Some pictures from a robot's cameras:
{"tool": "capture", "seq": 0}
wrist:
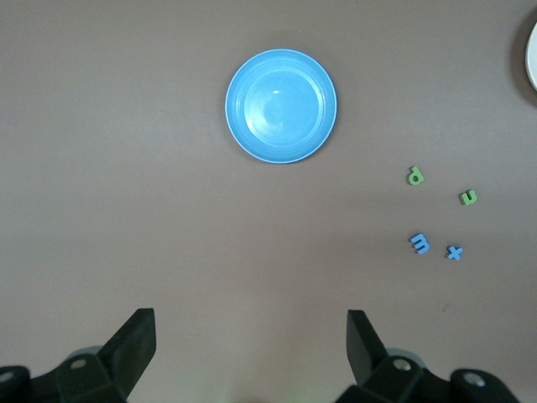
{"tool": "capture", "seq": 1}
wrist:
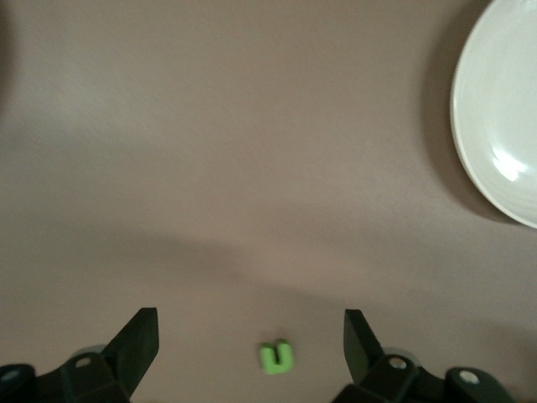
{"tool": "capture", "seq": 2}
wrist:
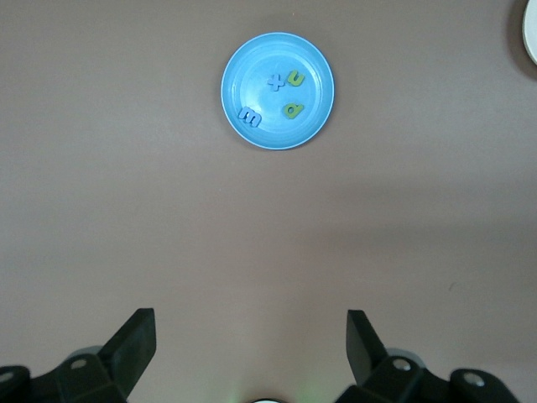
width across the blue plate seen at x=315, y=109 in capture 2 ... 19.9 cm
